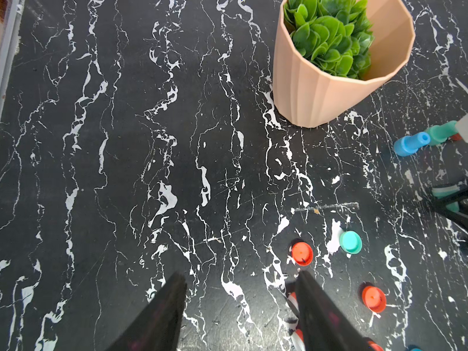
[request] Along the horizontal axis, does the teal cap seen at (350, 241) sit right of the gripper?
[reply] yes
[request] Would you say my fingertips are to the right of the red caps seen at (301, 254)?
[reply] no
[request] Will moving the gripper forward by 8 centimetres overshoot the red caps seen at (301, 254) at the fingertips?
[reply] no
